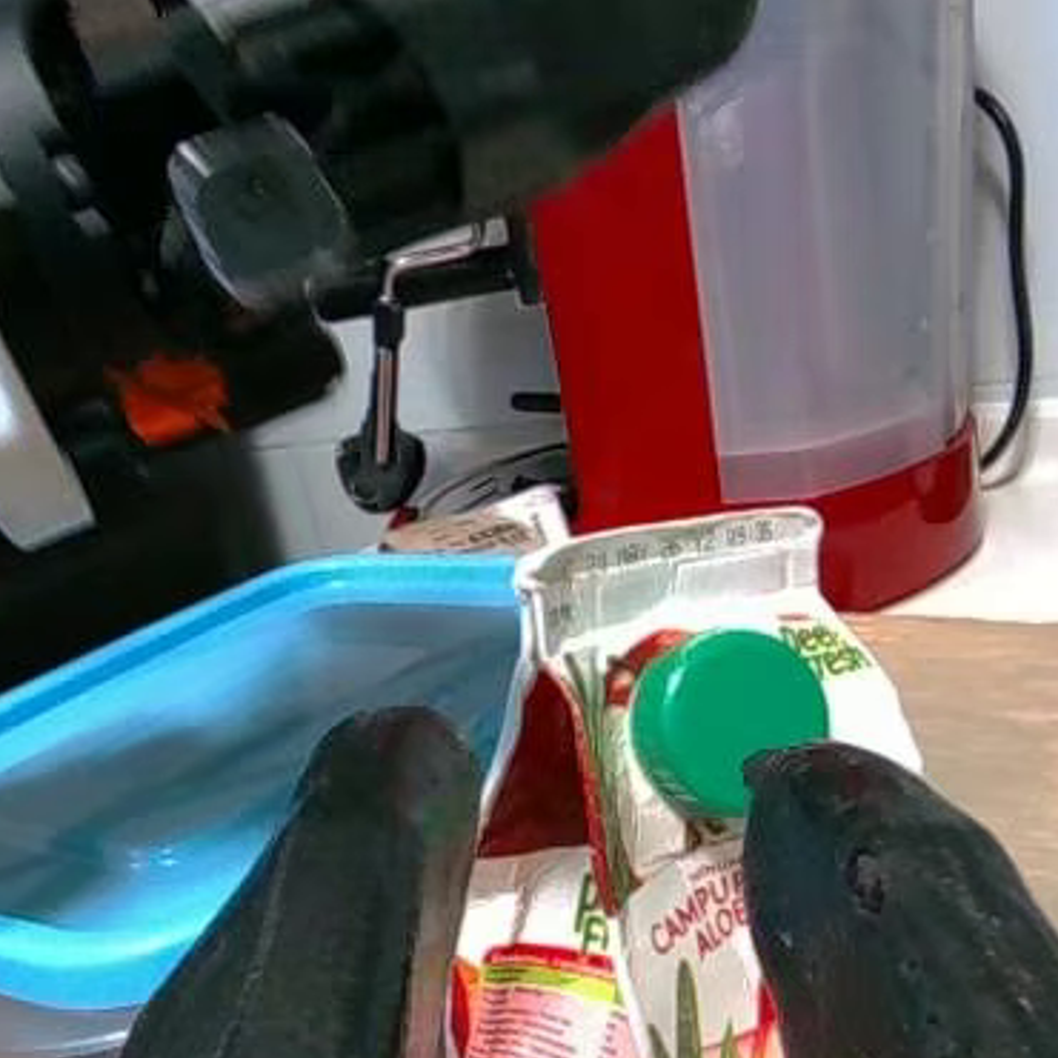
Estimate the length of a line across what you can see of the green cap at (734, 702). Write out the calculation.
Physical span: about 3.1 cm
Opposite edges: (654, 786), (790, 646)
Apparent span = sqrt((790 - 654)^2 + (786 - 646)^2) = 195 px
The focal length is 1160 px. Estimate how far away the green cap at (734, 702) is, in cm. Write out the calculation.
Depth = focal length * physical span / apparent span = 1160 * 3.1 / 195 = 18.4 cm
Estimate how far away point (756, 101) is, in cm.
40.1
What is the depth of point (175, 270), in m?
0.132
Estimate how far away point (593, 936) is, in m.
0.190
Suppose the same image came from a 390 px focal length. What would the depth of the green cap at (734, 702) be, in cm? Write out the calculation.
Depth = focal length * physical span / apparent span = 390 * 3.1 / 195 = 6.2 cm
